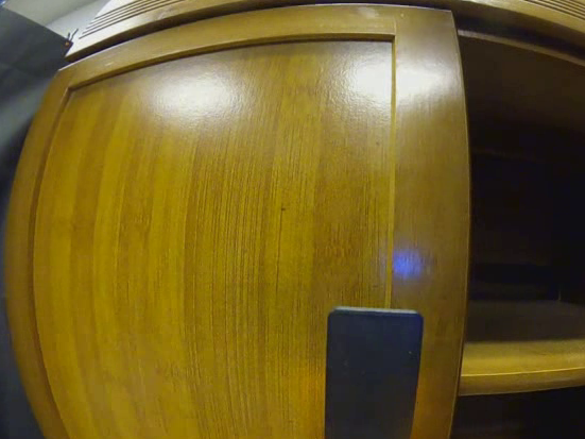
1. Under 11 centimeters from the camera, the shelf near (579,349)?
no
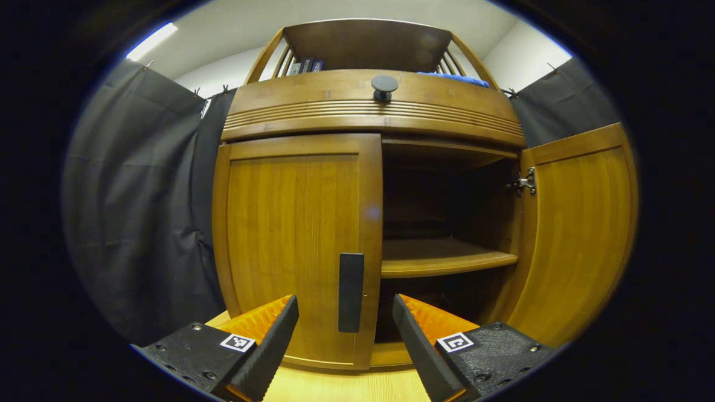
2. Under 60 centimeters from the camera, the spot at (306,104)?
yes
